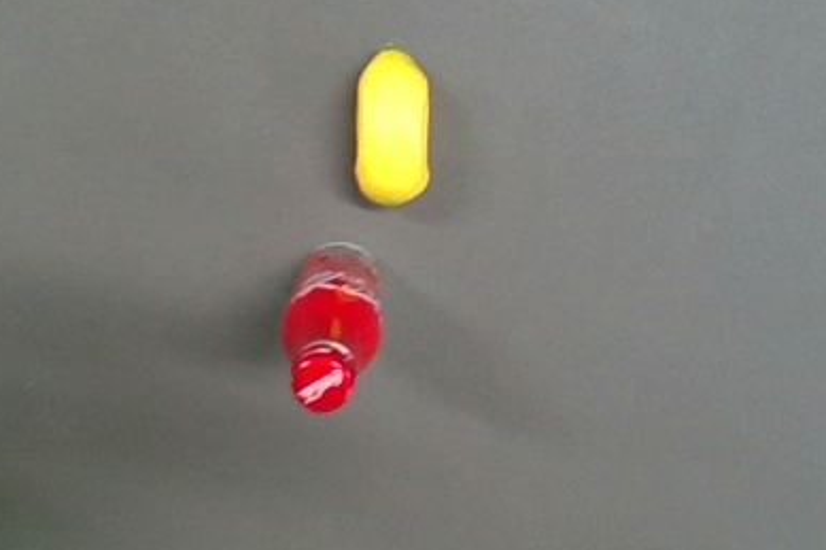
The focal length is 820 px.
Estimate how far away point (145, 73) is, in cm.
48.5
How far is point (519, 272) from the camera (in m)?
0.518
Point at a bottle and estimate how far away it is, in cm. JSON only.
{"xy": [332, 319], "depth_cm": 39.0}
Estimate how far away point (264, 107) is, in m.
0.490
